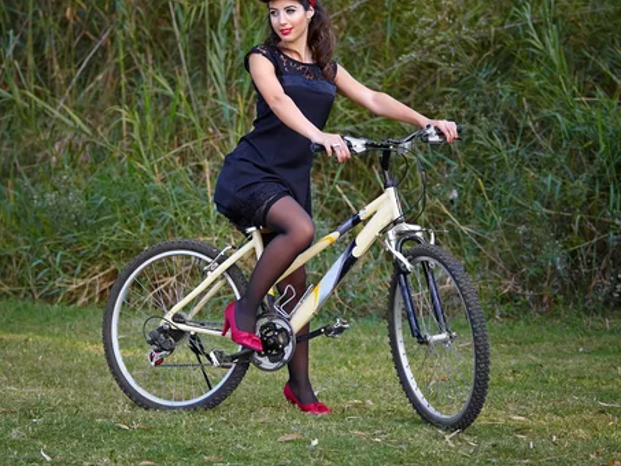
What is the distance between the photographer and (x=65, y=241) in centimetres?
866

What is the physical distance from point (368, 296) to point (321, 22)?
128 inches

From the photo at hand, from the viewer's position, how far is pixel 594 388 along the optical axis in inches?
240

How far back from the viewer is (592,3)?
366 inches

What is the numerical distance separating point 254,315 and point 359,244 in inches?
19.6

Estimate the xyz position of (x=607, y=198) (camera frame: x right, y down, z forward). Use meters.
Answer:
(1.89, -0.22, 8.39)

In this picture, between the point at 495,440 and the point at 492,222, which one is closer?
the point at 495,440

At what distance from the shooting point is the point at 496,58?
30.5 feet

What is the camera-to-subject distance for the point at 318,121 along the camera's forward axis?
5229 mm

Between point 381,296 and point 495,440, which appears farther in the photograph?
point 381,296

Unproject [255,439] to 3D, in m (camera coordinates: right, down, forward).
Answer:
(-0.20, 0.74, 4.75)

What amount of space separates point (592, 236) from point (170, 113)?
9.53 ft

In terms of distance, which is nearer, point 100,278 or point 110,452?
point 110,452

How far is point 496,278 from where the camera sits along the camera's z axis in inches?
331

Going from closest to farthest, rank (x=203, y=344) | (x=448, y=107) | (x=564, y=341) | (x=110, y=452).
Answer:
(x=110, y=452) < (x=203, y=344) < (x=564, y=341) < (x=448, y=107)

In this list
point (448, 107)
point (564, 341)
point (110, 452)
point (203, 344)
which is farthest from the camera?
point (448, 107)

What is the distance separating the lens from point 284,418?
17.0ft

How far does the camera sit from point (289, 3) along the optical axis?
5126 millimetres

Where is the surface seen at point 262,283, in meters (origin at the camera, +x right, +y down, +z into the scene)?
(-0.18, 0.19, 5.04)

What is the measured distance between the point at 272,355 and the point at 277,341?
6 cm

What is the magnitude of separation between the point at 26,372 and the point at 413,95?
3884 millimetres

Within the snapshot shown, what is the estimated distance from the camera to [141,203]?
8.61 meters

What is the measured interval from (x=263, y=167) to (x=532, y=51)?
169 inches
